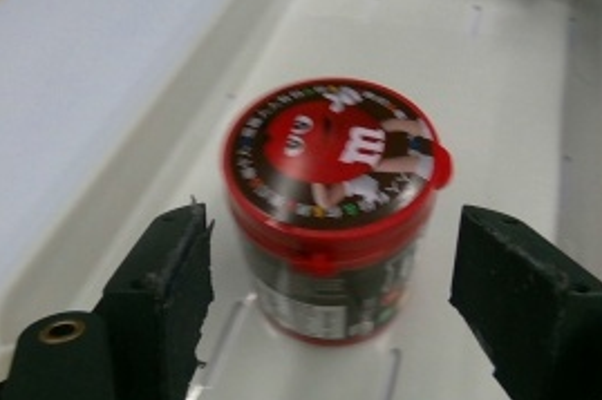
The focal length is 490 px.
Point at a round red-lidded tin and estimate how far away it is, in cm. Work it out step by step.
Location: (339, 162)
Opposite edges: (225, 167), (415, 241)
Size in the image = sqrt((415 - 225)**2 + (241 - 167)**2) = 204 px
True size ~ 5.7 cm
Depth = focal length * true size / size in the image = 490 * 5.7 / 204 = 13.7 cm
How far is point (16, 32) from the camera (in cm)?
34.4
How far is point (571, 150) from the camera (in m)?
0.229
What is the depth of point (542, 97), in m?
0.255
